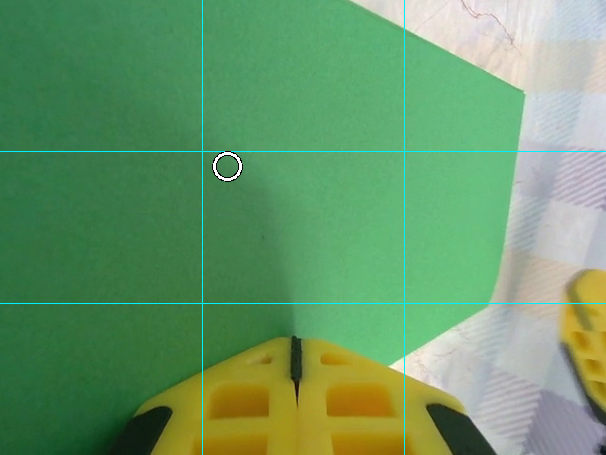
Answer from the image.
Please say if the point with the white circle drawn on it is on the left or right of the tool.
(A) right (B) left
B
